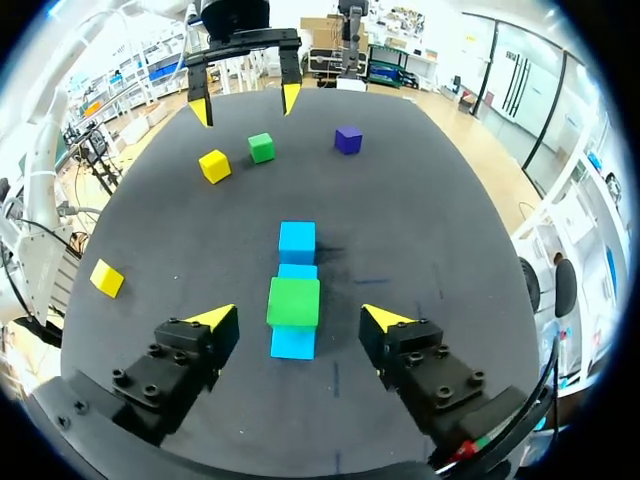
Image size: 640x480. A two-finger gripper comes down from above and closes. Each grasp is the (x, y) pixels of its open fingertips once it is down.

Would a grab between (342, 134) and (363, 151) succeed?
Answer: Yes

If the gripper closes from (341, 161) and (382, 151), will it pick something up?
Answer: No

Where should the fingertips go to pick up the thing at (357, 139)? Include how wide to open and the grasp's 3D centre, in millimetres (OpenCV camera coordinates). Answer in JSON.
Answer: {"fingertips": [[329, 150], [366, 140]], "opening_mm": 73, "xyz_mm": [65, -135, 299]}

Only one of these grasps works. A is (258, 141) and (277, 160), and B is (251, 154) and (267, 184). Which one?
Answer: A

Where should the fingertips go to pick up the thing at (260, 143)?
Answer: [[244, 157], [279, 147]]

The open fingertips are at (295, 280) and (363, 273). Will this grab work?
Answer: No

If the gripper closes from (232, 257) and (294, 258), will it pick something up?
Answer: No

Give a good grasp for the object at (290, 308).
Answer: [[260, 310], [332, 313]]

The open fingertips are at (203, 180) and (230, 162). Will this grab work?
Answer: Yes

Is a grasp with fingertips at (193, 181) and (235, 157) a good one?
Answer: Yes

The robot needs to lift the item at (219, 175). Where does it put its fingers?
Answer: [[199, 180], [232, 161]]

